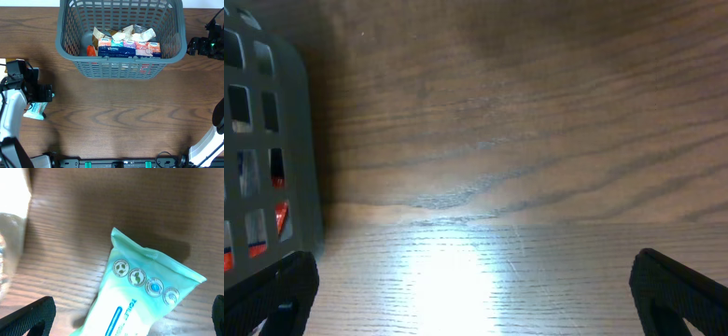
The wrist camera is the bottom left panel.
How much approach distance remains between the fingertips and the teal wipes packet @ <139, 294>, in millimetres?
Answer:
roughly 22 millimetres
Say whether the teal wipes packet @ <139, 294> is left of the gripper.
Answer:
no
